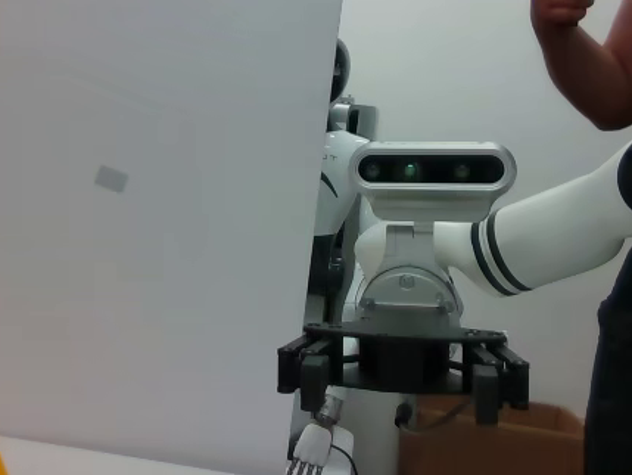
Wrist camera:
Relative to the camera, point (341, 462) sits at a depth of 268.1 cm.
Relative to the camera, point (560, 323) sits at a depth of 301.4 cm.
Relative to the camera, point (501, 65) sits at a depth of 284.8 cm.
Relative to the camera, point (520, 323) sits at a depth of 301.4 cm.
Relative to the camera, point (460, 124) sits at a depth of 287.3 cm.
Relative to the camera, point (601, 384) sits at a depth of 132.0 cm.
